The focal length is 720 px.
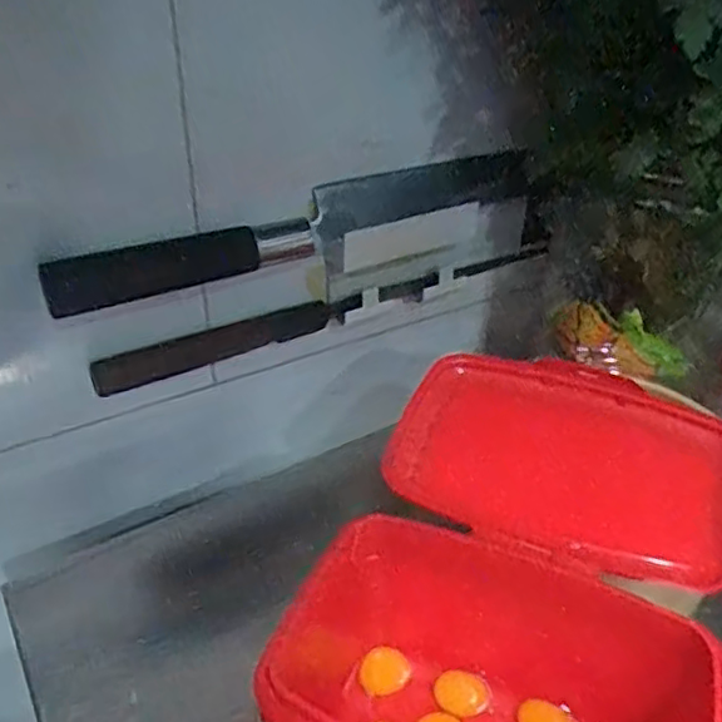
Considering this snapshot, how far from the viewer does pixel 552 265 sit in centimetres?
53.2

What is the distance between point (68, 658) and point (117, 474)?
0.125m

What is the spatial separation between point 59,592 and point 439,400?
0.890 feet

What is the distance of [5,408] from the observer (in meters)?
0.387

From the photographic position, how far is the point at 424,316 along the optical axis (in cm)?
49.7

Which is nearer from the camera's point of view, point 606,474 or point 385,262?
point 606,474

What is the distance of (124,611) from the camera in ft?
1.580

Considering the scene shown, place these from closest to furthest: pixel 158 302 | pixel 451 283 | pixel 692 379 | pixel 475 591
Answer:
pixel 475 591, pixel 158 302, pixel 692 379, pixel 451 283

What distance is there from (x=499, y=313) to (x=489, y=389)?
17.4 centimetres

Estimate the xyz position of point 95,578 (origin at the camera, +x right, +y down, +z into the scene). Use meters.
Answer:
(-0.171, 0.141, 0.469)

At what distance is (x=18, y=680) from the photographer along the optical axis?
0.479 metres

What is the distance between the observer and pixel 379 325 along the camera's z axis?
0.475 m

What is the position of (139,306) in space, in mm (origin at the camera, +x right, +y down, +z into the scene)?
(-118, -29, 386)

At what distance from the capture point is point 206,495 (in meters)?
0.482

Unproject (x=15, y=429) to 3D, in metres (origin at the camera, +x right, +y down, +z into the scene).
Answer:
(-0.186, 0.037, 0.390)

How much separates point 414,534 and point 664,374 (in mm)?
208

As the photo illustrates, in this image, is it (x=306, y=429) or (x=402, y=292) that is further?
(x=306, y=429)

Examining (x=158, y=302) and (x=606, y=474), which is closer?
(x=606, y=474)

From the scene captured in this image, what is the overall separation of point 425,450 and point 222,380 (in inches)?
5.68

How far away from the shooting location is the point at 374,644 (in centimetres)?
34.0

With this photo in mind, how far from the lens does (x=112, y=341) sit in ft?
1.282

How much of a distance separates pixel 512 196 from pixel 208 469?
27.3 centimetres

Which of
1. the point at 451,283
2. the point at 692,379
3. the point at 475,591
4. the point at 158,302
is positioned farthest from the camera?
the point at 451,283
